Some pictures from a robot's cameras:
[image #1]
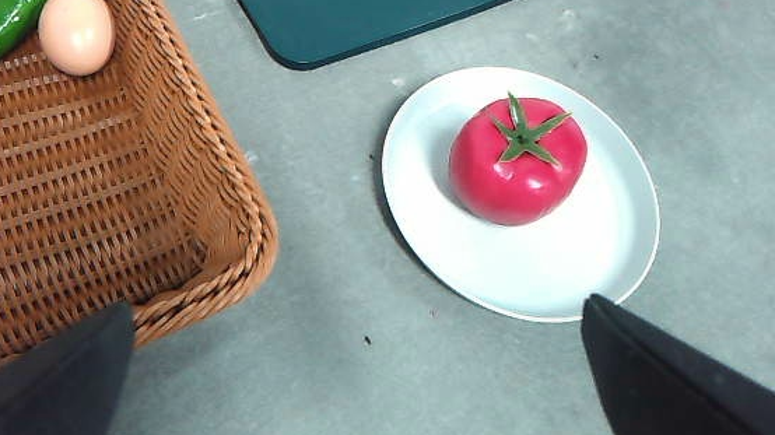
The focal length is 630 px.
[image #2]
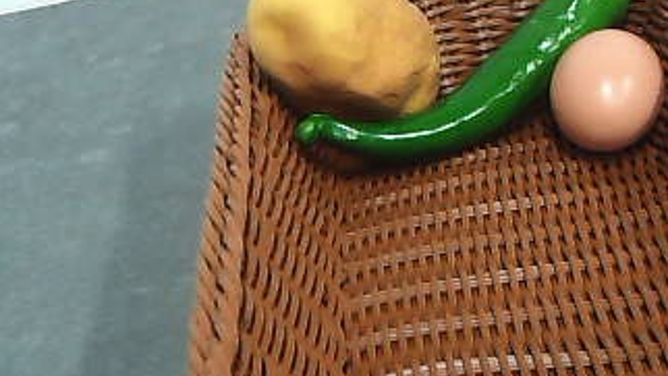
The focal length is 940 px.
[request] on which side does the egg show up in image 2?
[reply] right
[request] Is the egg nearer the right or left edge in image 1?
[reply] left
